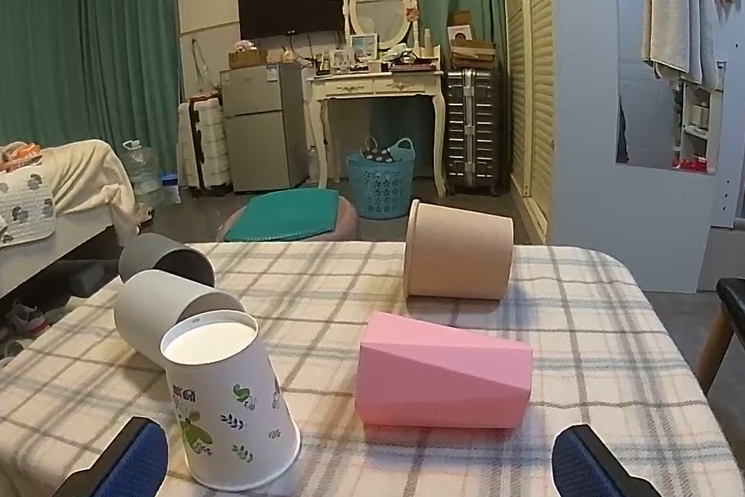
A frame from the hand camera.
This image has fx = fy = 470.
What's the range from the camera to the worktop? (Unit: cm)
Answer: 22.8 cm
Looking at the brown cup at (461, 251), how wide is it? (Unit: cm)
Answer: 8.9 cm
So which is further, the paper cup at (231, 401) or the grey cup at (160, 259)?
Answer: the grey cup
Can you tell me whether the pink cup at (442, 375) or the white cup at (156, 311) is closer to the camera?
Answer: the pink cup
